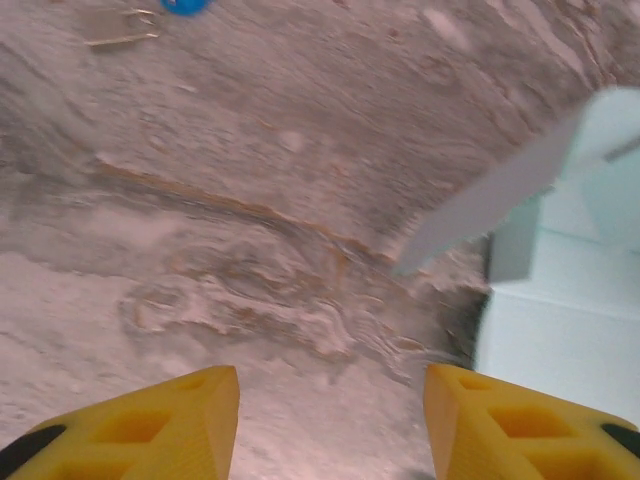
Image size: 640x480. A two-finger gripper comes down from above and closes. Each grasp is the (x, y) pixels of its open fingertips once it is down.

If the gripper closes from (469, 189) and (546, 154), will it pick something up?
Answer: No

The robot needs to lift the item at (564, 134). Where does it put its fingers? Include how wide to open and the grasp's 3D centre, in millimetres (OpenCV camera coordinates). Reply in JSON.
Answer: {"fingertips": [[457, 159], [538, 199]], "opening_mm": 33, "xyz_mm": [58, -20, 130]}

